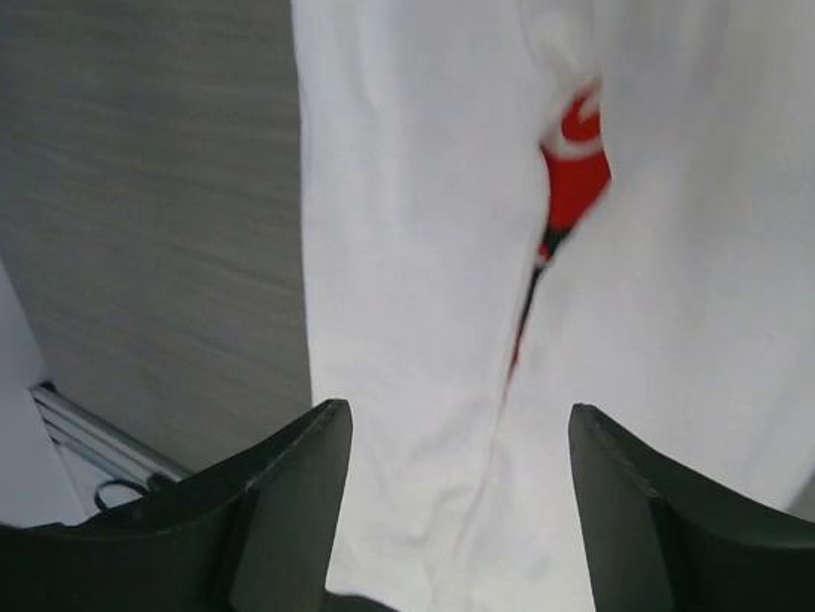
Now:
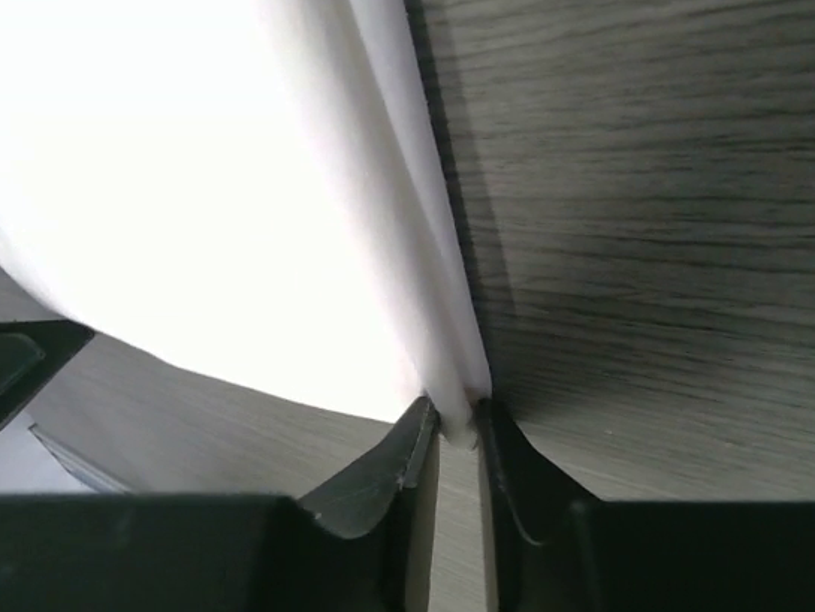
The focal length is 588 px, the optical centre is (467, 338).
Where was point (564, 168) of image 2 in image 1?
out of view
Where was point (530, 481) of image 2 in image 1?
on the gripper
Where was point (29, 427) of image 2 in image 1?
[31, 386]
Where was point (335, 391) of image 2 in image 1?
[649, 399]
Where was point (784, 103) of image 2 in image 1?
out of view
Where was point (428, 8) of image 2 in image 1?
out of view
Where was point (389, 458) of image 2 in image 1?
on the gripper
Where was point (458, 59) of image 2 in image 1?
out of view
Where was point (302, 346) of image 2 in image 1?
[644, 359]
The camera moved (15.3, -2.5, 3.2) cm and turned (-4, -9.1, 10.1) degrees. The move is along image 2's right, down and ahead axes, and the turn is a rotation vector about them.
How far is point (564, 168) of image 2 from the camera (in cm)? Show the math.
Match in image 1: out of view, so can't triangulate
Estimated depth ≈ 9.8 cm
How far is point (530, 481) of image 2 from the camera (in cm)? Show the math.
Match in image 1: it moves with the camera, so can't triangulate
Estimated depth ≈ 9.1 cm
